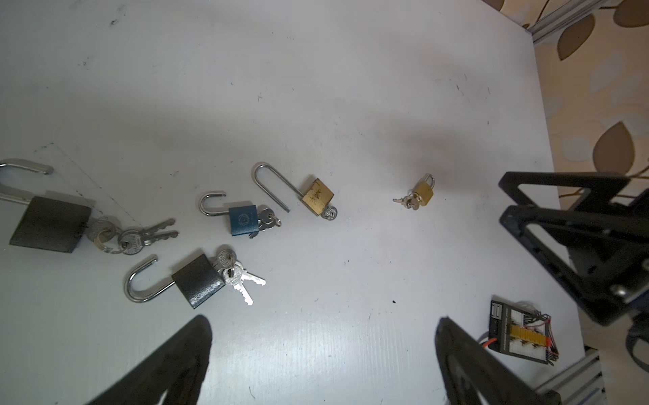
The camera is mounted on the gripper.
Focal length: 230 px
What's the straight distance from the small brass padlock at (423, 191) over to the spot at pixel (99, 363)? Use centimeters. Number only.
Answer:
35.7
Let me know the depth of the long-shackled brass padlock at (318, 196). Use centimeters. Number only.
Answer:
24.1
Depth reading at the blue padlock at (242, 219)? Use centimeters. Number only.
Answer:
20.7
How much distance separates the camera from the smaller black padlock at (198, 280)? Use centimeters. Number only.
Answer:
18.5
